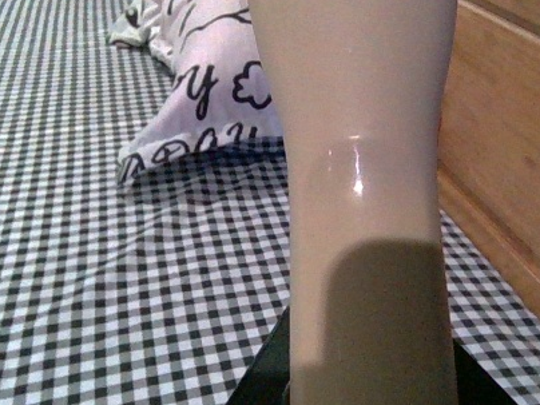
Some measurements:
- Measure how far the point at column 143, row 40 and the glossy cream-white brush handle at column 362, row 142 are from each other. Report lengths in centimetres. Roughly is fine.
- approximately 103 cm
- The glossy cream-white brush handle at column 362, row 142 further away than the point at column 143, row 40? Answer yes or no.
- no
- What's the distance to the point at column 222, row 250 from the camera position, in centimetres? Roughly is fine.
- approximately 59 cm
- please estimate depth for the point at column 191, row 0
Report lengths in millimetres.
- approximately 784 mm
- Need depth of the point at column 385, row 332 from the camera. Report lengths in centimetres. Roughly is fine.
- approximately 7 cm
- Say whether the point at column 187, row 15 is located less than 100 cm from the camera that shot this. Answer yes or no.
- yes
